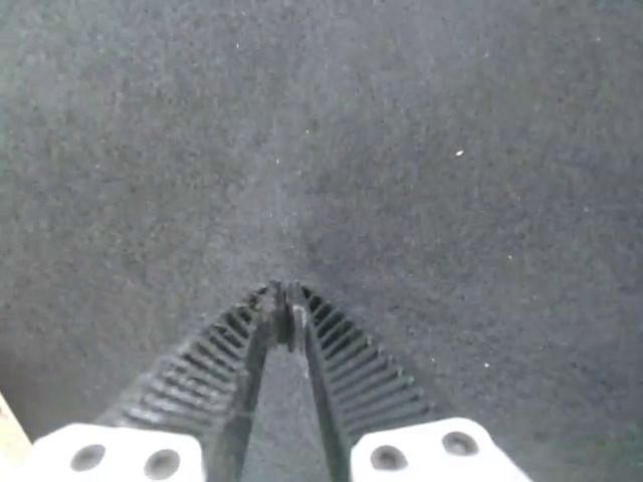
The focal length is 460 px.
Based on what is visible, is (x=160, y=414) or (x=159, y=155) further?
(x=159, y=155)

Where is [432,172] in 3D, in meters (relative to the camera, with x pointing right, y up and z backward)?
(0.032, 0.017, -0.125)

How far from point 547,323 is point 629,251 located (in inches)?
1.14

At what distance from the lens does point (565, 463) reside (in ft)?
0.445

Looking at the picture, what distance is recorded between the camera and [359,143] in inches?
4.97

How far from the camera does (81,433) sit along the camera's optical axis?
0.247 feet

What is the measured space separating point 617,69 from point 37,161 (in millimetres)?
163

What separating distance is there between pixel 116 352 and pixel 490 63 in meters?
0.140

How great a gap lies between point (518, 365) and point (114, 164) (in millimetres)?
132

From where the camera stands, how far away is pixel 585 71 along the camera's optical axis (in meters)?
0.117

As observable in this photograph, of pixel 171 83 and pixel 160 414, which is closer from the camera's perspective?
pixel 160 414

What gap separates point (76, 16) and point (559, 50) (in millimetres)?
131

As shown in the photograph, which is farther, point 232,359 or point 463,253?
point 463,253

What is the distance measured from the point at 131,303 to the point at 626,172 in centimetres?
14.6

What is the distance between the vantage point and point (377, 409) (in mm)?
83

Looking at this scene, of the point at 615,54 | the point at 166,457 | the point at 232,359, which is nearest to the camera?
the point at 166,457

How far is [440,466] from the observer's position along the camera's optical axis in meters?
0.071

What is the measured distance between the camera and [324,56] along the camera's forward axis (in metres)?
0.123

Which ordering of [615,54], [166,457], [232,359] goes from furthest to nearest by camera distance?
[615,54] → [232,359] → [166,457]

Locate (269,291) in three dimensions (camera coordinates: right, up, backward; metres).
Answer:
(-0.012, -0.015, -0.120)

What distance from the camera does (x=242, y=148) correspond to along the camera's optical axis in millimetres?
130

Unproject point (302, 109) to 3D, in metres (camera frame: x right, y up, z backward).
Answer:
(-0.004, 0.034, -0.126)

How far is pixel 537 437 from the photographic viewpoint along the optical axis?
0.135m
